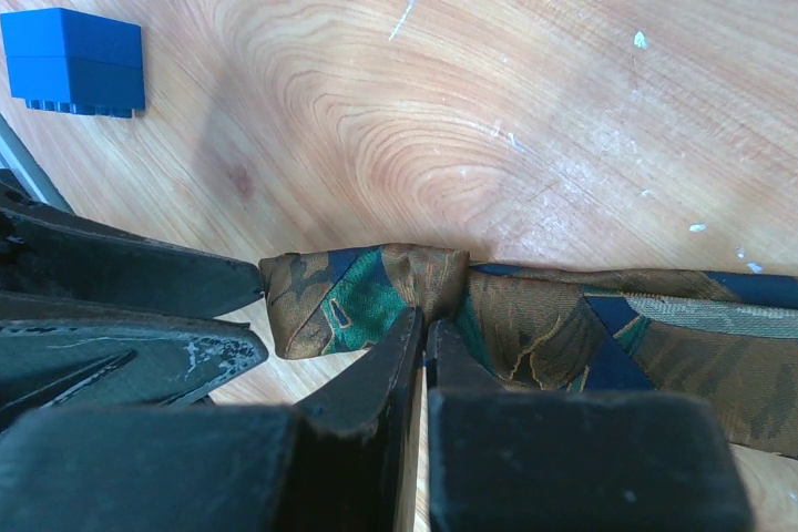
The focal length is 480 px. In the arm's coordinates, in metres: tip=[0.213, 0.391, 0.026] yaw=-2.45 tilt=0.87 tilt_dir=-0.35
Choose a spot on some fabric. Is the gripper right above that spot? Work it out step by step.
Fabric: pixel (791, 348)
Spot straight below the gripper: (445, 312)
Offset right in the picture ≈ 0.092 m
Offset up in the picture ≈ 0.008 m (as if seen from straight overhead; perspective puts the point's pixel below the landing spot)
Picture right, in the arm's axes = (cos(yaw), sin(yaw)) = (cos(-2.45), sin(-2.45)) = (-0.770, -0.638)
Picture up, in the arm's axes = (-sin(yaw), cos(yaw)) = (0.638, -0.770)
Move = offset right · picture right + offset up · picture up = 0.092 · (-0.770, -0.638) + 0.008 · (0.638, -0.770) = (-0.066, -0.065) m
New position = tip + move = (0.213, 0.391) + (-0.066, -0.065) = (0.147, 0.326) m
Length of the move = √((-0.066)² + (-0.065)²) = 0.093 m
Lined up (within 0.02 m)? 0.093 ≥ 0.02, so no
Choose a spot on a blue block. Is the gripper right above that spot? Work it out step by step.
Blue block: pixel (64, 83)
Spot straight below the gripper: (445, 312)
Offset right in the picture ≈ -0.175 m
Offset up in the picture ≈ 0.089 m
Picture right, in the arm's axes = (cos(yaw), sin(yaw)) = (cos(-2.45), sin(-2.45)) = (-0.770, -0.638)
Picture up, in the arm's axes = (-sin(yaw), cos(yaw)) = (0.638, -0.770)
Move = offset right · picture right + offset up · picture up = -0.175 · (-0.770, -0.638) + 0.089 · (0.638, -0.770) = (0.192, 0.043) m
New position = tip + move = (0.213, 0.391) + (0.192, 0.043) = (0.405, 0.434) m
Length of the move = √(0.192² + 0.043²) = 0.197 m
Lined up (within 0.02 m)? 0.197 ≥ 0.02, so no
